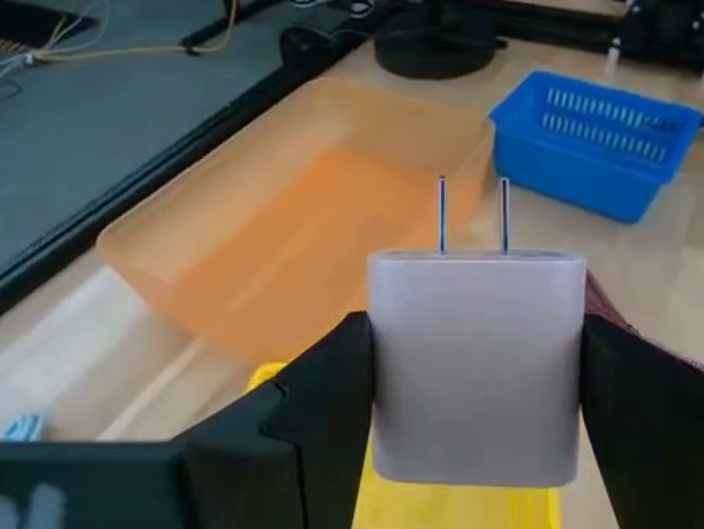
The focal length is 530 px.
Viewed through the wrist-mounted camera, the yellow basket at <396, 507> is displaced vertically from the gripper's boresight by 0.169m down.
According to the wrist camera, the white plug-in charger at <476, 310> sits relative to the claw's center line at 0.010m up.
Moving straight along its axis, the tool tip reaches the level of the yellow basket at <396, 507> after 0.116m.
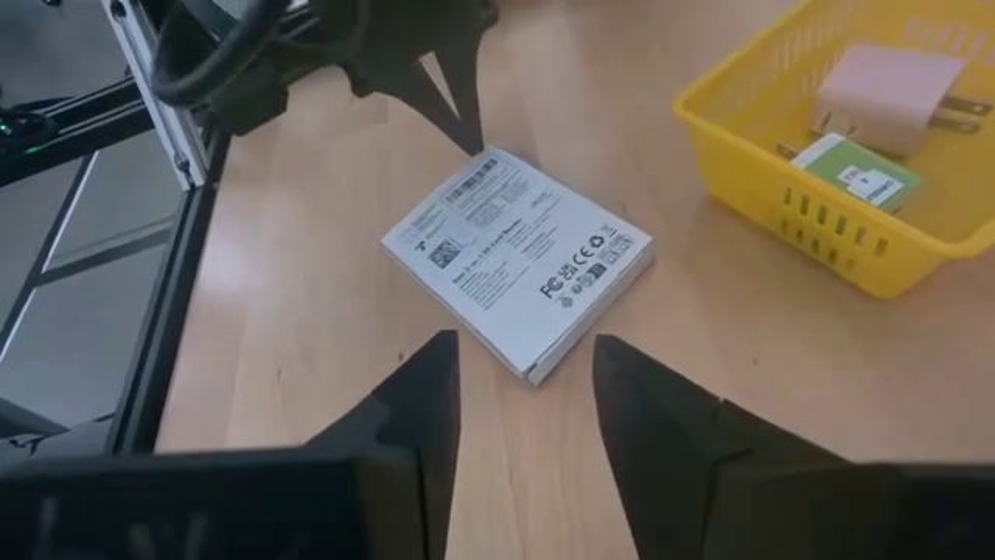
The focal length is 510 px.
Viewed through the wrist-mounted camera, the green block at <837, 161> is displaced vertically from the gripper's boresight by 0.031m up.
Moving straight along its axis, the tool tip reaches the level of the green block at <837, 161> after 0.099m.
